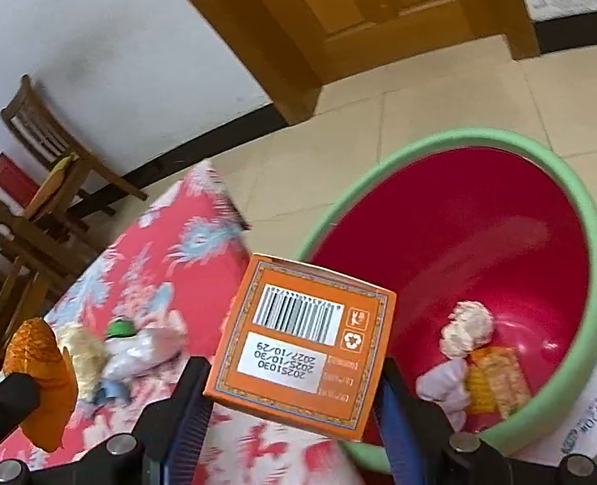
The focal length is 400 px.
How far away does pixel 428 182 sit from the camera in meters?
0.326

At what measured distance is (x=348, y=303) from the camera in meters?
0.112

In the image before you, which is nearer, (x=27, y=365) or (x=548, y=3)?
(x=27, y=365)

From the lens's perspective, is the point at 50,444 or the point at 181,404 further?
the point at 50,444

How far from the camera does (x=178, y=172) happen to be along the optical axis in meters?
1.919

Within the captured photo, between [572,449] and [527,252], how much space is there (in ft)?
0.689

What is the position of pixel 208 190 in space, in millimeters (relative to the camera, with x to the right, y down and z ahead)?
(-97, -58, 430)

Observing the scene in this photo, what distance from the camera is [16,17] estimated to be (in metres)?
1.236

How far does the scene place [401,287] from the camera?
404 mm

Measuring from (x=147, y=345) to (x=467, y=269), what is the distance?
319mm

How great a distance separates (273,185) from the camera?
4.572 ft

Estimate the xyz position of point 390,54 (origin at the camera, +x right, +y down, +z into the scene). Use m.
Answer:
(0.355, -0.726, 1.407)

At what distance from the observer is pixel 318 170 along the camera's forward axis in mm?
1302

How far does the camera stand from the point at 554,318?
366 millimetres

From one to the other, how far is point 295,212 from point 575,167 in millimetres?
814

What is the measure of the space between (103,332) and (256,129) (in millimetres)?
1366

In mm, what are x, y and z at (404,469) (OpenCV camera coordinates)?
(24, 51, 78)

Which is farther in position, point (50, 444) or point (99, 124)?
point (99, 124)

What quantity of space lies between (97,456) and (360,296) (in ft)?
0.263

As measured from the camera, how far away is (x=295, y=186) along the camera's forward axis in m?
1.317

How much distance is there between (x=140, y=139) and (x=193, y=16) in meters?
0.752

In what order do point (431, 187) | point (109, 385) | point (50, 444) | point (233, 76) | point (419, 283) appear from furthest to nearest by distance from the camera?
point (233, 76) → point (419, 283) → point (431, 187) → point (109, 385) → point (50, 444)

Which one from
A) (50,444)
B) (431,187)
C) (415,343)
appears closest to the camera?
(50,444)
